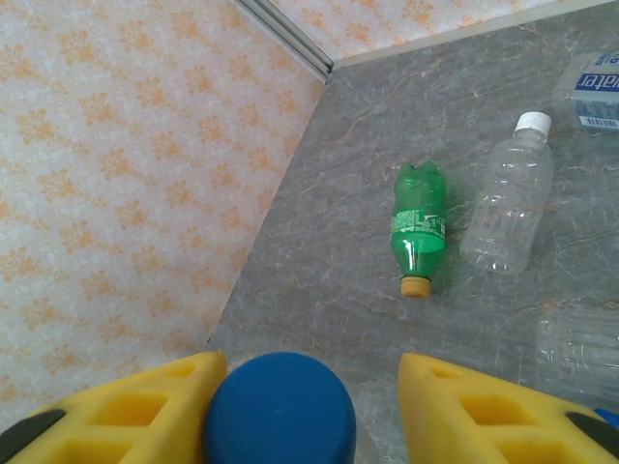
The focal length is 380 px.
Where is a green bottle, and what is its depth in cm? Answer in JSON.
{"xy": [418, 236], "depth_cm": 40.8}
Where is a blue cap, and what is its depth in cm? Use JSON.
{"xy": [282, 410], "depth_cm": 7.0}
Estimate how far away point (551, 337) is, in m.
0.331
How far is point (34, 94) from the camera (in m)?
0.578
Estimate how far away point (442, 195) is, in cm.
43.3
